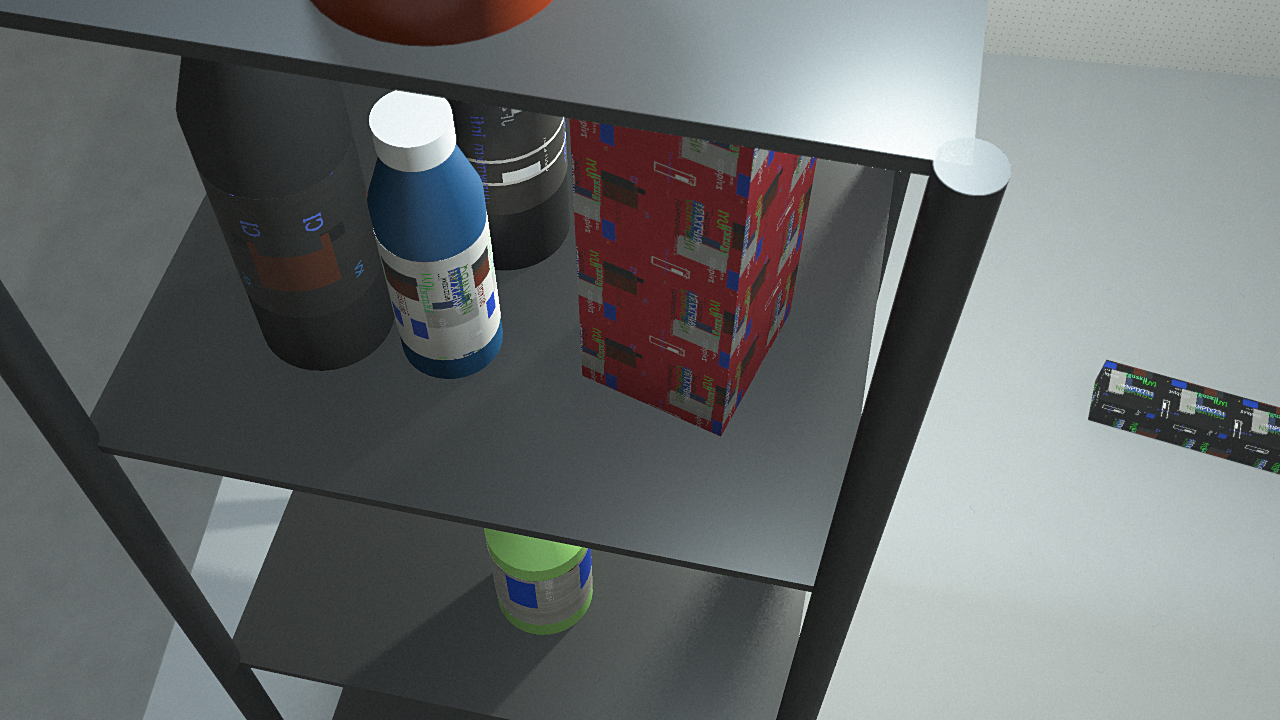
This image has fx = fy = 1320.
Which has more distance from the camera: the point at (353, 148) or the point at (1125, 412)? the point at (1125, 412)
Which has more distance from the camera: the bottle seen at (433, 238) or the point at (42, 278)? the point at (42, 278)
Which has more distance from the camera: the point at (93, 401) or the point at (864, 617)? the point at (93, 401)
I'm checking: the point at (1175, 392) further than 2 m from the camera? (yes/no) no
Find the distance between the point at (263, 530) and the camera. 1.100 m
